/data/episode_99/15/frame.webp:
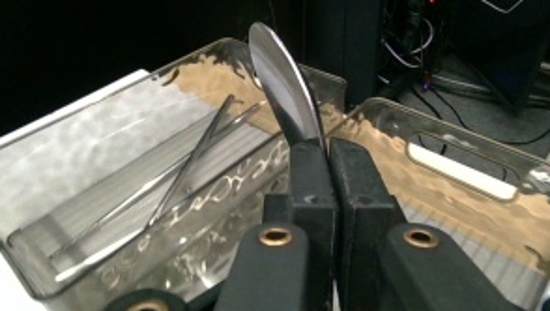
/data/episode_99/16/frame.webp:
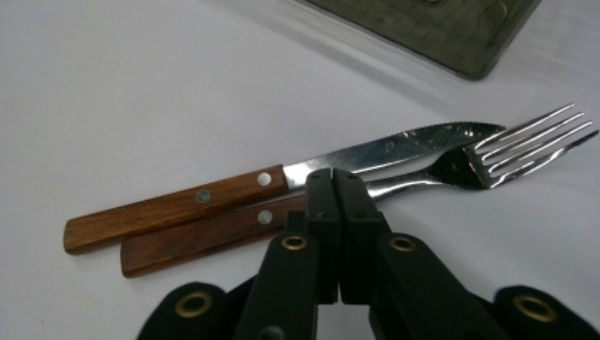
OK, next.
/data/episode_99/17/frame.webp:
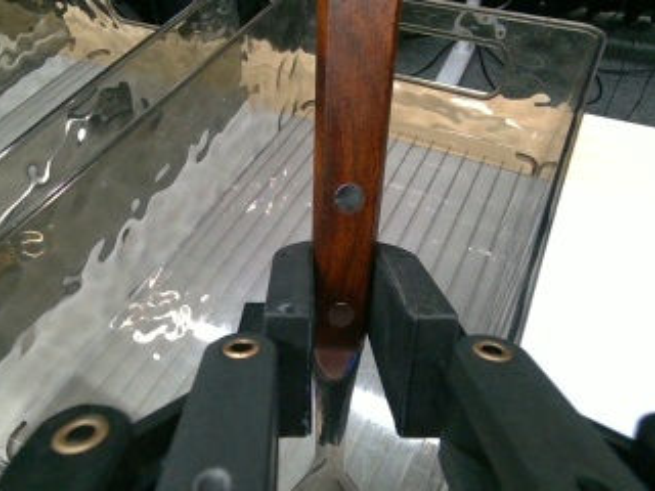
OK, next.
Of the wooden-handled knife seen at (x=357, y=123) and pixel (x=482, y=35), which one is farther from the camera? pixel (x=482, y=35)
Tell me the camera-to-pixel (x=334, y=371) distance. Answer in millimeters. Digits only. 95
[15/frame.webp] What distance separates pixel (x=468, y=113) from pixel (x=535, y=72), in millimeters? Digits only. 336
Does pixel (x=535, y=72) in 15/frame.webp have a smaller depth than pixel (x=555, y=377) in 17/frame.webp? No
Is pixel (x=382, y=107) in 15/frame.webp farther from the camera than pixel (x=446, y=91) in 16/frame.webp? Yes
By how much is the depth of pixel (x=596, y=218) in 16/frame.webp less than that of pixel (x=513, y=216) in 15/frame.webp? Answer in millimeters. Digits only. 154
